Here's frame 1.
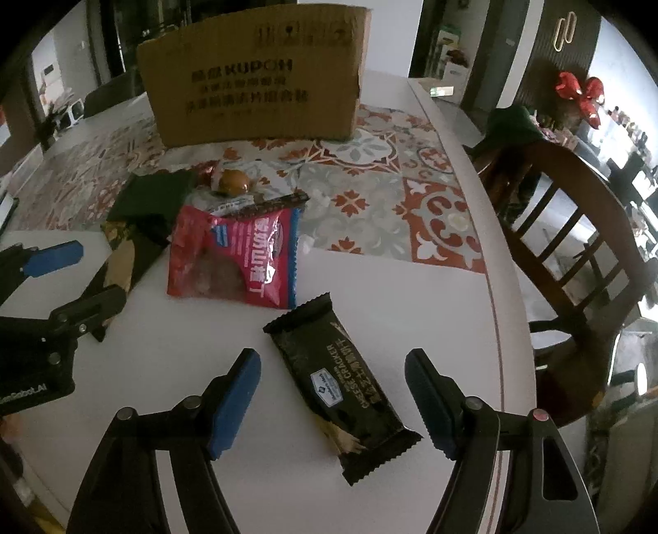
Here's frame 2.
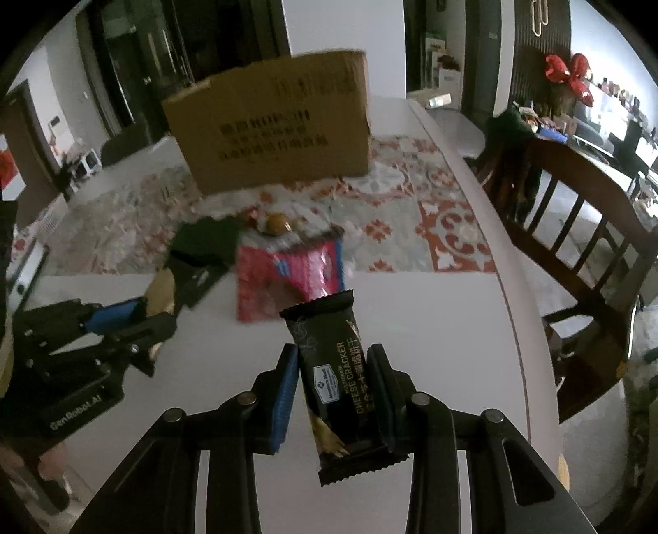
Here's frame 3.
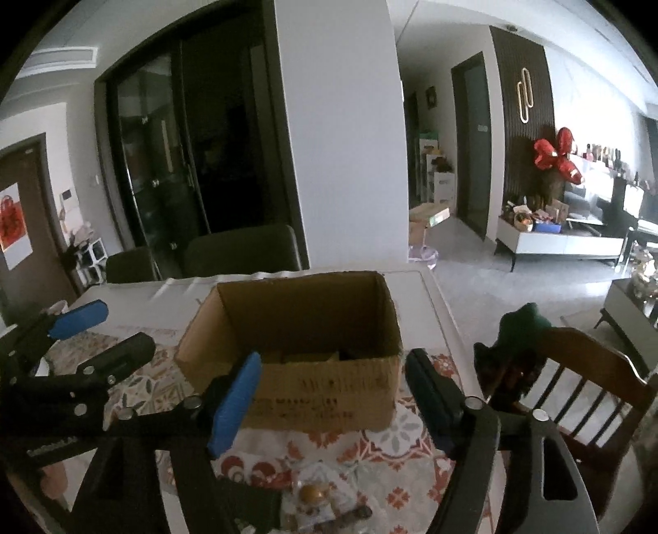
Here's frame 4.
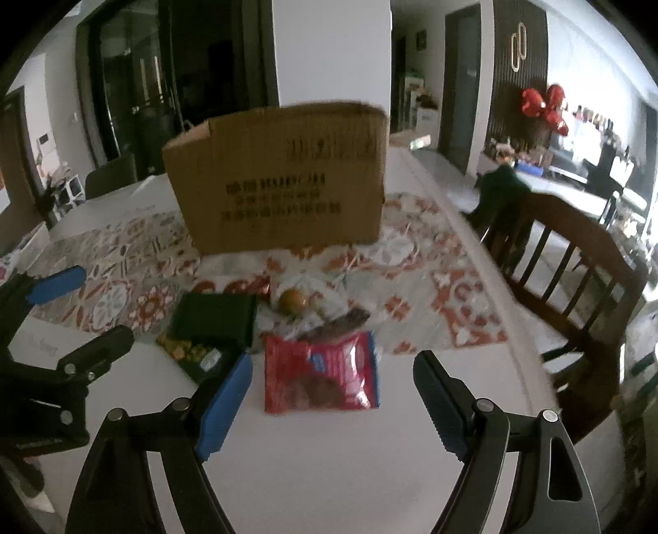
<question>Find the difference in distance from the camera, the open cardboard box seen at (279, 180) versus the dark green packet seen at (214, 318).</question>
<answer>about 0.031 meters</answer>
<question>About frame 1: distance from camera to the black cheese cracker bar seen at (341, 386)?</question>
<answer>about 0.114 meters</answer>
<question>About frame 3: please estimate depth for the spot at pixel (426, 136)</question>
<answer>about 3.267 meters</answer>
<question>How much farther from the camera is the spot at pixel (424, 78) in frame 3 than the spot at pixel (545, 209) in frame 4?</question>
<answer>2.592 meters</answer>
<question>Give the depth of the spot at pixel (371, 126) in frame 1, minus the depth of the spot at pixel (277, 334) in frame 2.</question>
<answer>0.085 meters</answer>
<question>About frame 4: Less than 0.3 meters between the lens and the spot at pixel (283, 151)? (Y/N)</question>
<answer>Y</answer>
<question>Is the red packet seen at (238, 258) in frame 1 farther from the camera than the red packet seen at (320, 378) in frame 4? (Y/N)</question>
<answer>N</answer>
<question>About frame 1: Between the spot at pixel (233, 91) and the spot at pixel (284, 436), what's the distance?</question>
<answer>about 0.282 meters</answer>
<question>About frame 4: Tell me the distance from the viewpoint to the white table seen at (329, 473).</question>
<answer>about 0.135 meters</answer>
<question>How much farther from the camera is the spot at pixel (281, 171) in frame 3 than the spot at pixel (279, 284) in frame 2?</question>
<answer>1.147 meters</answer>
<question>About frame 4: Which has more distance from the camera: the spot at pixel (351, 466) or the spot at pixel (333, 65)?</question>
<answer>the spot at pixel (333, 65)</answer>
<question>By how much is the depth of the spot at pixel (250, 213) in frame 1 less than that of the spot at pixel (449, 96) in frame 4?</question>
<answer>2.184 meters</answer>
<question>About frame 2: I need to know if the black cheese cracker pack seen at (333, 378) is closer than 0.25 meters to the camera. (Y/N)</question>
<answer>Y</answer>
